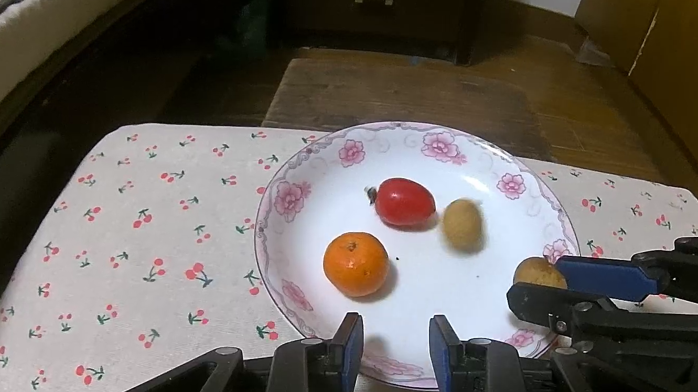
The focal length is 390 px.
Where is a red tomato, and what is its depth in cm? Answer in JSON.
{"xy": [404, 202], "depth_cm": 23.1}
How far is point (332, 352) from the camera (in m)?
0.112
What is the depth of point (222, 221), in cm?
23.7
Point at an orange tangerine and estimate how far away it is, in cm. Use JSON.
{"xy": [356, 265], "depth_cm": 19.4}
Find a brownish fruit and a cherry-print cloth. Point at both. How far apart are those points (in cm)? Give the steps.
Brownish fruit: pixel (462, 223), depth ≈ 22.3 cm
Cherry-print cloth: pixel (138, 248), depth ≈ 21.1 cm
Difference across the image ≈ 20.3 cm
Depth difference = 22.3 − 21.1 = 1.2 cm
Straight-line distance = √(difference across the image² + depth difference²) = √(20.3² + 1.2²) = 20.3 cm
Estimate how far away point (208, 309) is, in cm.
19.7
